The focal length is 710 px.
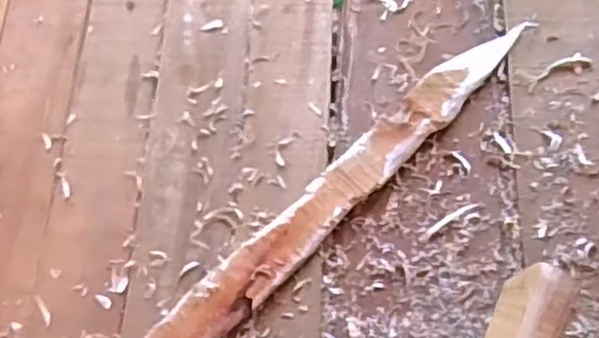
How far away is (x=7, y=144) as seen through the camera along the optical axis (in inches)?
28.36

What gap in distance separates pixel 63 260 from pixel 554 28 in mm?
545

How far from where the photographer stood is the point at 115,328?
2.082 ft

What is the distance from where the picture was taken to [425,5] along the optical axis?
0.77 meters

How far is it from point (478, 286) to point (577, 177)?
0.15 m

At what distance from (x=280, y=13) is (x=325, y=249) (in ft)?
0.90

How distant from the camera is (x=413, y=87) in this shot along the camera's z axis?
2.332ft

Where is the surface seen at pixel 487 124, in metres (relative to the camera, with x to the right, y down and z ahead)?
(0.187, -0.044, 0.700)

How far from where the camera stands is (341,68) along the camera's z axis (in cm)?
74.8

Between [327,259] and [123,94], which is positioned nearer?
[327,259]

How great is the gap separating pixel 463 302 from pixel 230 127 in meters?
0.28

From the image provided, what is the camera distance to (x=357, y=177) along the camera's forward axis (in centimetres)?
66.1

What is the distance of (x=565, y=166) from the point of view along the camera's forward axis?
2.193 feet

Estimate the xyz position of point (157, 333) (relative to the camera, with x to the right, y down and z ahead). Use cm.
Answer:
(-12.2, 14.1, 61.0)

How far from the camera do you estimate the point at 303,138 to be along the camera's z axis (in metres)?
0.70

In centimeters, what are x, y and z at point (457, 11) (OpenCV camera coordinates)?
(17.0, -17.0, 76.7)

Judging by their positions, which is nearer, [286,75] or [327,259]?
[327,259]

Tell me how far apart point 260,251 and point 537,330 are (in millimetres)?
444

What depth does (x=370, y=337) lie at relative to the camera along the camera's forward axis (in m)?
0.62

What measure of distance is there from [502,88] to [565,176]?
112mm

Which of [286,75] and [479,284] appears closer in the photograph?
[479,284]
